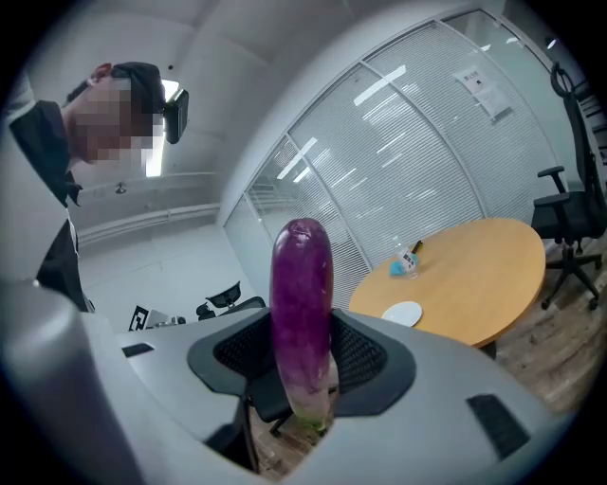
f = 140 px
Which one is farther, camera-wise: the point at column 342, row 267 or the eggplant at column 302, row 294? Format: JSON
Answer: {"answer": "point at column 342, row 267"}
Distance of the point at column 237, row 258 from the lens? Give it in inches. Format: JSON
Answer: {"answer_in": 104.9}
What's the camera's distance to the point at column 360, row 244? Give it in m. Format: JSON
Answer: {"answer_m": 1.287}
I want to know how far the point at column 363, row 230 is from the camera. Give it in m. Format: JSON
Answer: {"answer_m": 1.238}
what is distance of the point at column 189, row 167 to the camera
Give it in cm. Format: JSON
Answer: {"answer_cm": 207.6}
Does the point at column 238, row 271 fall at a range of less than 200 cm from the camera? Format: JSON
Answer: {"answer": false}
